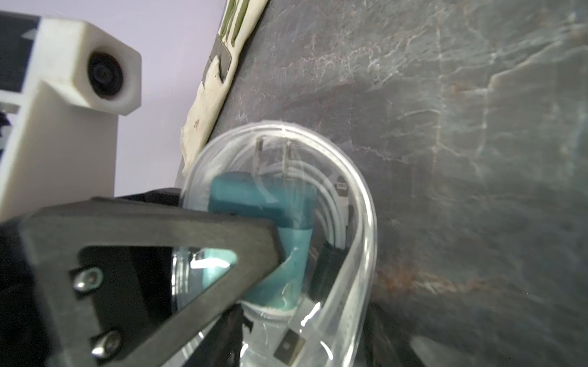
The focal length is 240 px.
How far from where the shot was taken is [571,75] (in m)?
0.07

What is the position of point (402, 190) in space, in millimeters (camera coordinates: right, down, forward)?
(45, 3, 98)

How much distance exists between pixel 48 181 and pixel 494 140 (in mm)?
150

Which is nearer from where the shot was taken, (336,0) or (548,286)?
(548,286)

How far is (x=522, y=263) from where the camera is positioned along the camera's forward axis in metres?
0.07

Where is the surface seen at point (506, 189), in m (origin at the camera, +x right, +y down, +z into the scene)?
(0.065, 0.002, 0.071)

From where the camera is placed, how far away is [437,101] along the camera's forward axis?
93mm

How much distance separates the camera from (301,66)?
0.579 feet

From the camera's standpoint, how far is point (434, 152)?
0.09 meters

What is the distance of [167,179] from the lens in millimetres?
458

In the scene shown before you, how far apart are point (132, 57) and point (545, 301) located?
161 mm

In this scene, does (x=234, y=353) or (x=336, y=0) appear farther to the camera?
(x=336, y=0)

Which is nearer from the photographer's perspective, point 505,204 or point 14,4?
point 505,204

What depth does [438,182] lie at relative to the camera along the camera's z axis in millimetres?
87

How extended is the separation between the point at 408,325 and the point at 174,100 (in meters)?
0.47

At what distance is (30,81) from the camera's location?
0.256ft

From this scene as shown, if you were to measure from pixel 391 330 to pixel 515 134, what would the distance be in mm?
70
